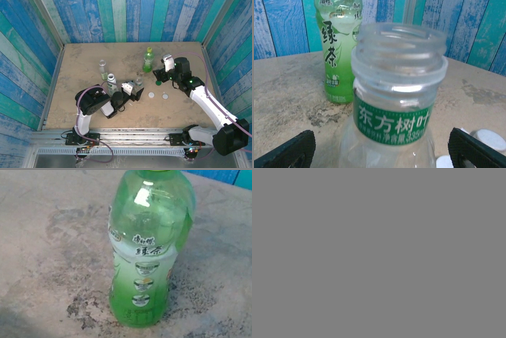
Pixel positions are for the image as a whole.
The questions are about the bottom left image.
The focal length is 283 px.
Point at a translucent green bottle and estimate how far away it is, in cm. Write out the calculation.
Location: (149, 259)
Edges: (109, 210), (187, 235)
Size in pixels = sqrt((187 - 109)^2 + (235 - 210)^2) = 82 px
Real size ≈ 6.1 cm
Depth = focal length * real size / size in pixels = 283 * 6.1 / 82 = 21.1 cm
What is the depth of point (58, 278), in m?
0.387
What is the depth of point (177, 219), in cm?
19.4
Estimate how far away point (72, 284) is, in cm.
38.0
